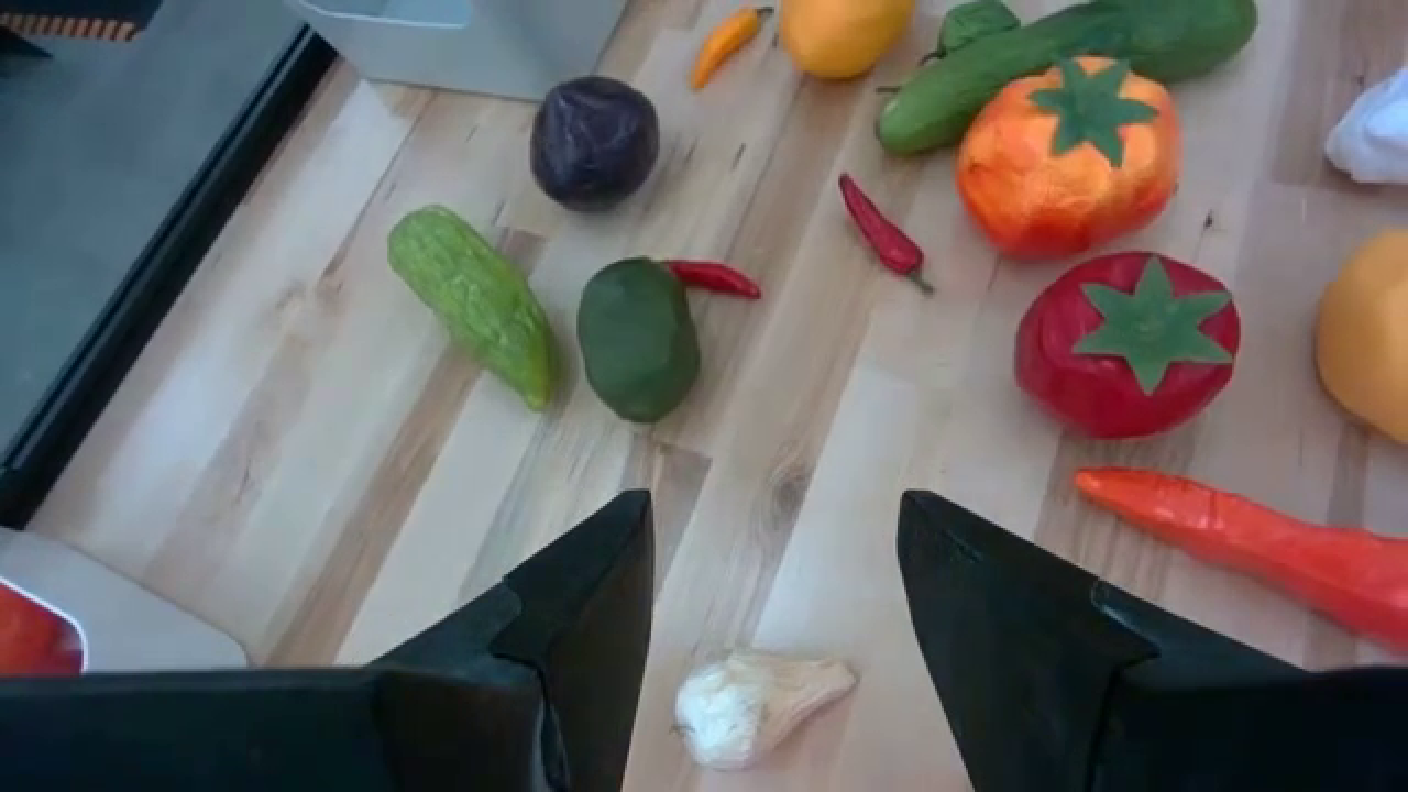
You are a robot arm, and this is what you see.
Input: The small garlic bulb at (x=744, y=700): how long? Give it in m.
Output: 0.05 m
